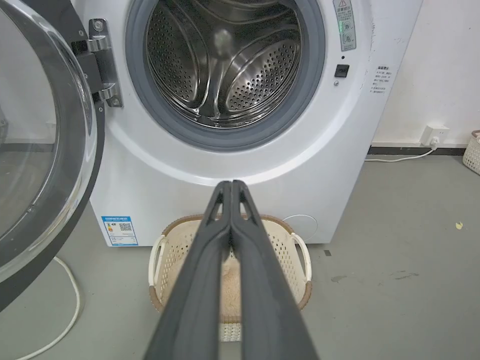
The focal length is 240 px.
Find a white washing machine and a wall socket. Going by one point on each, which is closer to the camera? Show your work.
White washing machine: at (198, 68), depth ≈ 74.5 cm
Wall socket: at (434, 130), depth ≈ 105.5 cm
Comparison: 74.5 < 105.5
Closer to the camera: white washing machine
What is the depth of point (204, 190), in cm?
53.9
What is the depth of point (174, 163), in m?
0.515
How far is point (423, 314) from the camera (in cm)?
54.9
